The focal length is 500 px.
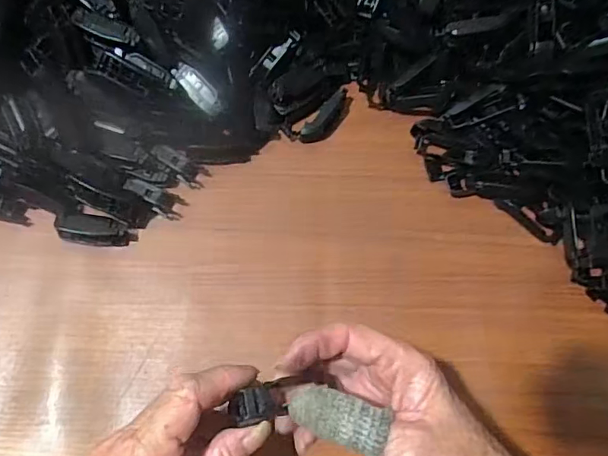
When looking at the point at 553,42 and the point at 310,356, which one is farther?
the point at 553,42

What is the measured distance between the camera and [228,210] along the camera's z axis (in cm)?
38.2

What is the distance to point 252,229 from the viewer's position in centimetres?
37.9

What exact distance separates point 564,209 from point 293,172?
0.200m

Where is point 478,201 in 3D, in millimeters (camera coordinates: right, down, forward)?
(137, -21, 401)

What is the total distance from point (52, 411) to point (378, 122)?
0.324 meters

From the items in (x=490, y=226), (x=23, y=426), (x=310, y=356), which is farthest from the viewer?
(x=490, y=226)

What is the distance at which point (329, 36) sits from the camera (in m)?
0.411

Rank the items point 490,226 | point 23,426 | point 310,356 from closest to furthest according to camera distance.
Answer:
point 310,356 < point 23,426 < point 490,226

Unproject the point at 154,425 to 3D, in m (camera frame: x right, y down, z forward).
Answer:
(-0.067, 0.089, 0.220)

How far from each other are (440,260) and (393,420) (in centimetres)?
17.2

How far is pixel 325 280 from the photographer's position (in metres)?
0.368

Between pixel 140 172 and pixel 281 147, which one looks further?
pixel 281 147

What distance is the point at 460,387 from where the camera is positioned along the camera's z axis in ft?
1.155

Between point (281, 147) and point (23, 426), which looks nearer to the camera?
point (23, 426)

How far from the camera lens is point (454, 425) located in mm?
243

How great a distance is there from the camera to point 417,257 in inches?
15.15

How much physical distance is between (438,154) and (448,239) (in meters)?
0.070

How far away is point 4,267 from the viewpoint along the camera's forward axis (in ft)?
1.141

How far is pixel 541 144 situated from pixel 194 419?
1.034 feet

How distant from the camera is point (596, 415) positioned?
0.359 metres

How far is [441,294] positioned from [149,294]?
0.705 feet

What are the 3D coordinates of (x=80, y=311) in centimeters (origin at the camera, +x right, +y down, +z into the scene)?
(-15.7, 5.9, 34.1)
